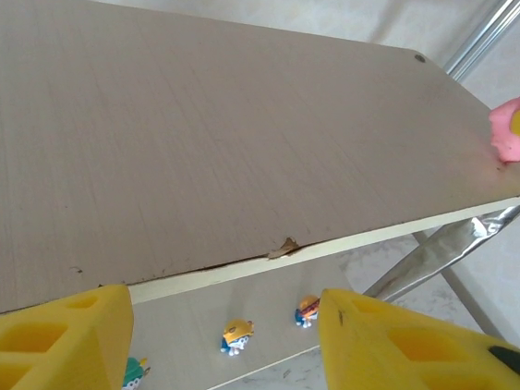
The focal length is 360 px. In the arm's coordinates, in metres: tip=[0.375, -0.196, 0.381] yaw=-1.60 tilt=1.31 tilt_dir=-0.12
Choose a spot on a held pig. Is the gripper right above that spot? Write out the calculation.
Held pig: at (506, 127)
Where the gripper would land: (203, 337)
Offset right in the picture: about 0.206 m
Offset up in the picture: about 0.171 m
Picture right, in the arm's axes = (cos(yaw), sin(yaw)) = (cos(-1.60), sin(-1.60)) = (-0.029, -1.000)
Picture up, in the arm's axes = (-sin(yaw), cos(yaw)) = (1.000, -0.029)
Move = offset right * picture right + offset up * picture up = 0.206 * (-0.029, -1.000) + 0.171 * (1.000, -0.029) = (0.165, -0.211) m
Goal = tip + move = (0.375, -0.196) + (0.165, -0.211) = (0.540, -0.407) m
Length of the move = sqrt(0.165^2 + (-0.211)^2) = 0.268 m
Lined up (within 0.02 m)? 0.268 >= 0.02, so no
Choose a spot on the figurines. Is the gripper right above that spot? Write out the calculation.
Figurines: at (236, 334)
Where the gripper would land: (203, 337)
Offset right in the picture: about 0.101 m
Offset up in the picture: about 0.114 m
Picture right, in the arm's axes = (cos(yaw), sin(yaw)) = (cos(-1.60), sin(-1.60)) = (-0.029, -1.000)
Picture up, in the arm's axes = (-sin(yaw), cos(yaw)) = (1.000, -0.029)
Move = offset right * picture right + offset up * picture up = 0.101 * (-0.029, -1.000) + 0.114 * (1.000, -0.029) = (0.111, -0.104) m
Goal = tip + move = (0.375, -0.196) + (0.111, -0.104) = (0.486, -0.300) m
Length of the move = sqrt(0.111^2 + (-0.104)^2) = 0.152 m
Lined up (within 0.02 m)? 0.152 >= 0.02, so no
